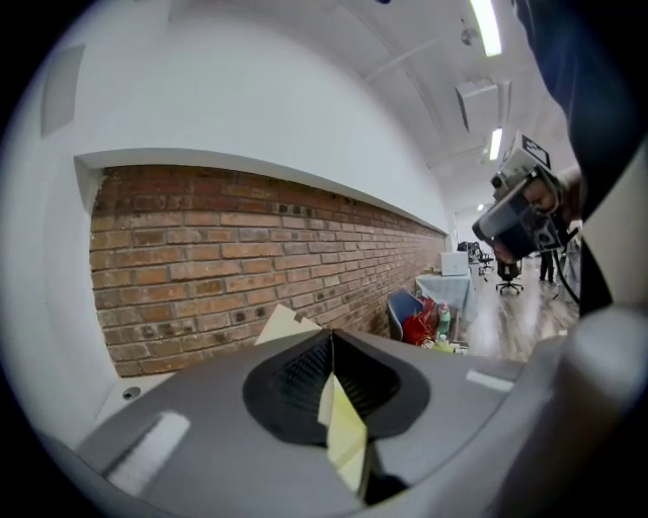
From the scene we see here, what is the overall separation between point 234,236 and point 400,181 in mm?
1372

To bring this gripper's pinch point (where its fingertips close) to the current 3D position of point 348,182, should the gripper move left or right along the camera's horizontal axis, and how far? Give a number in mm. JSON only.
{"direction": "right", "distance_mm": 101}

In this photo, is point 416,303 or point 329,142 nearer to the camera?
point 329,142

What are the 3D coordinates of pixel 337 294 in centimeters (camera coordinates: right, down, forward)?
(5.9, 20.5, 80.7)

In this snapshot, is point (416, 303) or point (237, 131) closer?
point (237, 131)

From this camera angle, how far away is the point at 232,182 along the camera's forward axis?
491 mm

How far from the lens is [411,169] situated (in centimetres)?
157.4

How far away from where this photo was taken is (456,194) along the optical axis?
11.018ft

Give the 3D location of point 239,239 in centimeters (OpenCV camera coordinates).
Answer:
(-31.8, -6.5, 50.8)

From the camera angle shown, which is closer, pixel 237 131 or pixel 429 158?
pixel 237 131

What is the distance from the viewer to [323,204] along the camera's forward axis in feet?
2.578

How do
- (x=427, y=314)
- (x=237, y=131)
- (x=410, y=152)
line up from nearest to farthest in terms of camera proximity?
1. (x=237, y=131)
2. (x=427, y=314)
3. (x=410, y=152)

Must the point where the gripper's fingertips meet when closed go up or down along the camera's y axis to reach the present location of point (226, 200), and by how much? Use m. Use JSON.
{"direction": "up", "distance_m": 0.259}

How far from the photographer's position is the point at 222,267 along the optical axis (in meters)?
0.461

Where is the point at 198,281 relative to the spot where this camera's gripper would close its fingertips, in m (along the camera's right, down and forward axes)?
(-0.423, 0.027, 0.296)

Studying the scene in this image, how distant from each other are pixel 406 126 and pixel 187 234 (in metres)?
3.198

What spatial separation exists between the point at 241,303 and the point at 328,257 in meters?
0.458

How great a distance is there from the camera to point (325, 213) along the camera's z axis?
0.791 m

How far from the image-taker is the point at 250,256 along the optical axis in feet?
1.741

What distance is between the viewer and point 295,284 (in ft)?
2.118

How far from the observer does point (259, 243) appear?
1.826ft

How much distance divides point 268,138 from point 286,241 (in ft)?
1.326

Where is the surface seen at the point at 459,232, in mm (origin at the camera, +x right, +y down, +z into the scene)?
(4274, -808, 3974)

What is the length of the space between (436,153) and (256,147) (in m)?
3.908

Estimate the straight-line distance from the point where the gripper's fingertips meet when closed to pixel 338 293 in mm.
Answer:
718

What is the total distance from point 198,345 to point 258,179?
66.1 cm

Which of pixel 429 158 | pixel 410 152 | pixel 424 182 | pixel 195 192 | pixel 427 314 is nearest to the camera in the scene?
pixel 195 192
